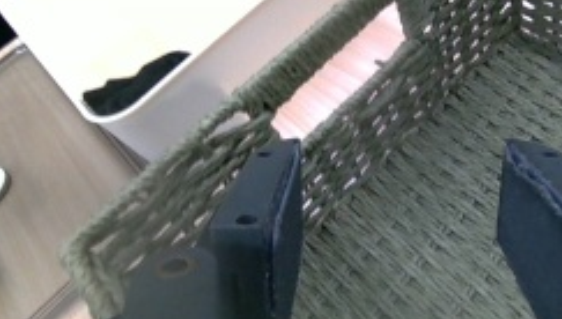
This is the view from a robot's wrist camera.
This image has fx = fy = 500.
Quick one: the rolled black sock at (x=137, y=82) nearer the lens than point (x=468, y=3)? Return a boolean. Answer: False
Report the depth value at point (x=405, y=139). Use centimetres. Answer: 28.5 cm from the camera.
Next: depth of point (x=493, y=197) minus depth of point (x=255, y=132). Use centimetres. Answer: My estimate is 3.9 cm.
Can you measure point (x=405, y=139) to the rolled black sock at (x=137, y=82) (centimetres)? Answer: The distance is about 16.3 cm.
